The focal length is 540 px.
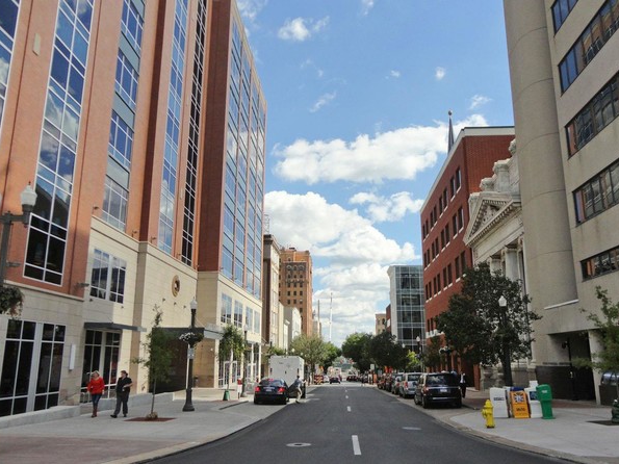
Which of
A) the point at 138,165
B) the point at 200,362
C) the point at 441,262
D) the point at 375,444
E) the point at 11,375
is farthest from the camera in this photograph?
the point at 441,262

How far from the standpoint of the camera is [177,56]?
39579 millimetres

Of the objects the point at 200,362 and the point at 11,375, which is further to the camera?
the point at 200,362

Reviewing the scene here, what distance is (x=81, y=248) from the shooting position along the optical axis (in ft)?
81.4

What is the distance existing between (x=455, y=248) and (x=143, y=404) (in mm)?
32190

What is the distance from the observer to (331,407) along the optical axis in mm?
29041

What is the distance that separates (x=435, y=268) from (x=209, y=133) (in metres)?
29.4

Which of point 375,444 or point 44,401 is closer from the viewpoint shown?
point 375,444

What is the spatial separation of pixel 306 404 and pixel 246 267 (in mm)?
27966

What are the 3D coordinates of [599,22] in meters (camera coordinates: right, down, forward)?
(13.10, -9.46, 24.25)

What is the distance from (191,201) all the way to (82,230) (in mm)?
19545

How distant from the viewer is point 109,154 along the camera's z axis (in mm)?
29335

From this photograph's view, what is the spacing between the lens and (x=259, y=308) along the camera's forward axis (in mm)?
65218

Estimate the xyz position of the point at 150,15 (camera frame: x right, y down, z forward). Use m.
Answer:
(-10.39, -14.17, 35.24)

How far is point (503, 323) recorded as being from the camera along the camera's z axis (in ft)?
85.6

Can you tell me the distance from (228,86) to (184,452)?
139ft

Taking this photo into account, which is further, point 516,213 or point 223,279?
point 223,279

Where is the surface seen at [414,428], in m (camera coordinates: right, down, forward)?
(3.53, 6.59, 18.08)

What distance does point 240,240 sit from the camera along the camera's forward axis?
56255 mm

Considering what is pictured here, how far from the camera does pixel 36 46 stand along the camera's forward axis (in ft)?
70.0

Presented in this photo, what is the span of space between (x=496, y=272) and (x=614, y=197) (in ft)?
25.7

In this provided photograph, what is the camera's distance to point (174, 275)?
38454 mm

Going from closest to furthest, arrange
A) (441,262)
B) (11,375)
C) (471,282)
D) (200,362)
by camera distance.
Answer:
(11,375)
(471,282)
(200,362)
(441,262)
